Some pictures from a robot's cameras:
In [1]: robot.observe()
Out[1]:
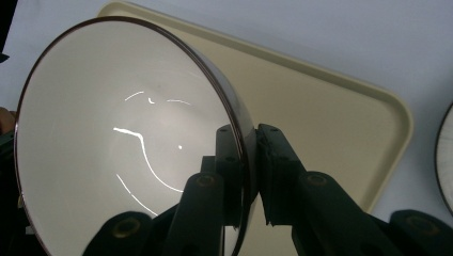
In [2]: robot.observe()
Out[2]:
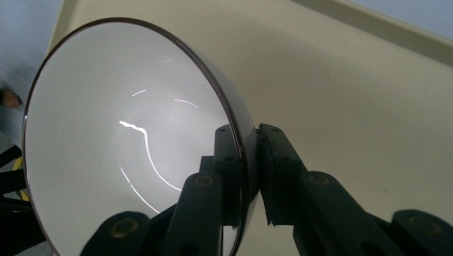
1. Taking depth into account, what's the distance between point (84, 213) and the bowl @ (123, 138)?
43 millimetres.
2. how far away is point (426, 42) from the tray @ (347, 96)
48 millimetres.
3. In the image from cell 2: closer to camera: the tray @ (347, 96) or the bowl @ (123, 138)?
The bowl.
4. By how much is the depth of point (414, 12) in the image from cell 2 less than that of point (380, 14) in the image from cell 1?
72 millimetres.
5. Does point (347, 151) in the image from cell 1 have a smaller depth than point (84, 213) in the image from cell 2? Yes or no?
No.
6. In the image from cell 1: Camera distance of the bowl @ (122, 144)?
138 millimetres.
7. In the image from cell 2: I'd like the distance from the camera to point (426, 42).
130 millimetres.
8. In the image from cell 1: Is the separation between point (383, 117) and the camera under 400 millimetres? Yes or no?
Yes.
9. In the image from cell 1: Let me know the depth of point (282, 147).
81 millimetres.
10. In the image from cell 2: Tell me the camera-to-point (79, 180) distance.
120 millimetres.
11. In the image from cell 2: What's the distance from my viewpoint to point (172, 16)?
196 millimetres.
